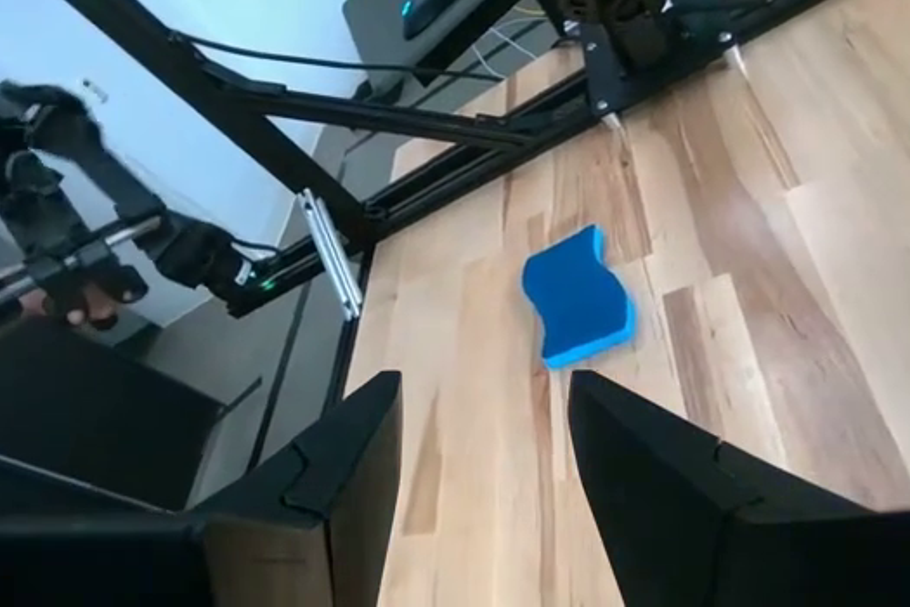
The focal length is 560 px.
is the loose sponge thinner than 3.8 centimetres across No
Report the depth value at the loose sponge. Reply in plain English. Its depth is about 41.1 centimetres.
